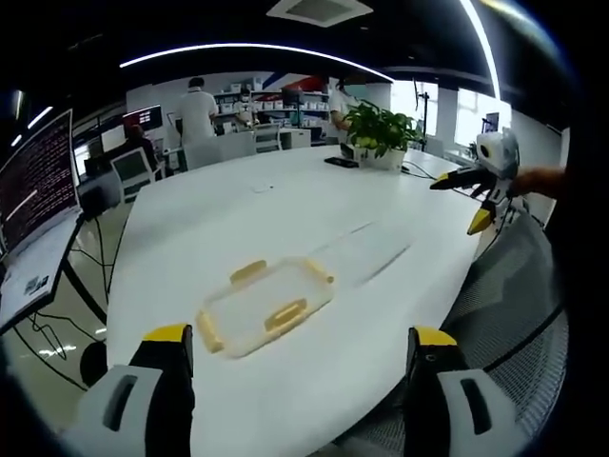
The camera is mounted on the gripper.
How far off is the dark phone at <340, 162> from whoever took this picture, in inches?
35.6 inches
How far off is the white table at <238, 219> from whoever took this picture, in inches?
18.4 inches
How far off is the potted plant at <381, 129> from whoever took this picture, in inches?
29.8 inches
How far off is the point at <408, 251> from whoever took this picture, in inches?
14.1 inches
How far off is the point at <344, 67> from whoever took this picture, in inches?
179.4 inches
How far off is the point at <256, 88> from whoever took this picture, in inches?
189.8 inches
